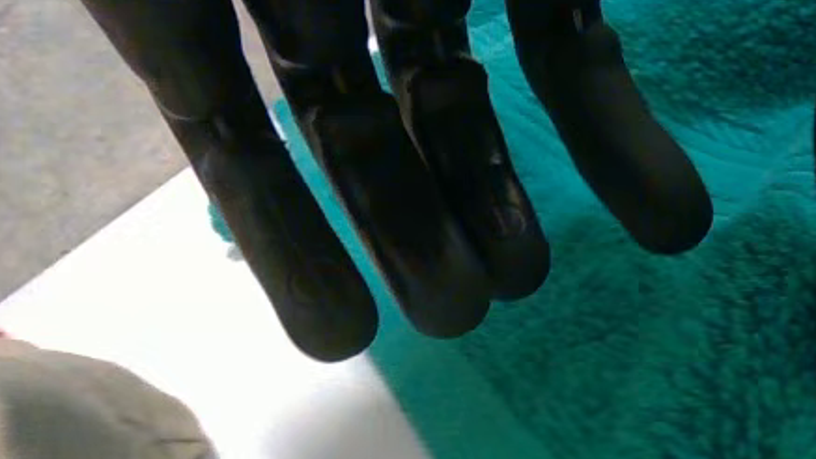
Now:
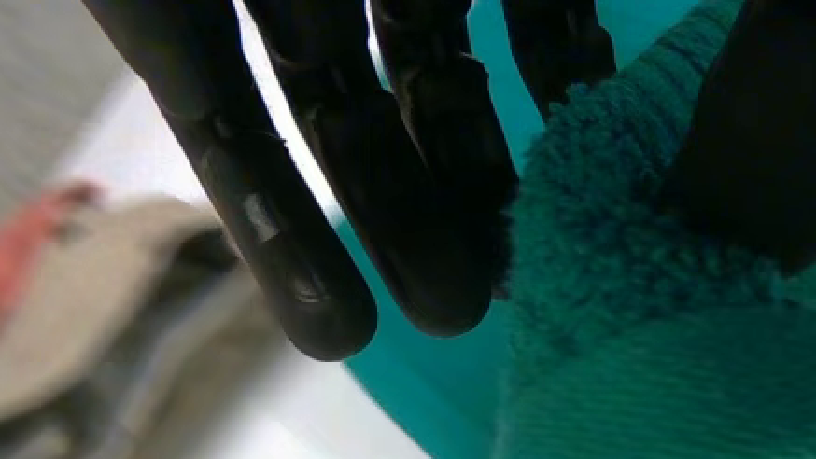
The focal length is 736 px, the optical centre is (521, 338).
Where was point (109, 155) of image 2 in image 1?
[53, 324]
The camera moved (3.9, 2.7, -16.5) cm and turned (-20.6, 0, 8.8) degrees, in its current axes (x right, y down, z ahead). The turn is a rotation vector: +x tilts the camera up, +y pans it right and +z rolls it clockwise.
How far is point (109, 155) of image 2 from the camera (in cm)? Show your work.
Same point in image 1: (53, 324)
Lens distortion: small
Corrected for the turn = (53, 324) rotated by (20.6, 0, -8.8) degrees = (9, 126)
Disparity in x = 9 − 109 = -100 px
Pixels from centre = 9 − 521 = -512 px
Depth = (focal length × move right − pixels from centre × move ahead) / disparity = (736 × 3.9 − (-512) × (-16.5)) / (-100) = (2870.4 − 8448) / (-100) = -5577.6 / (-100) = 55.8 cm
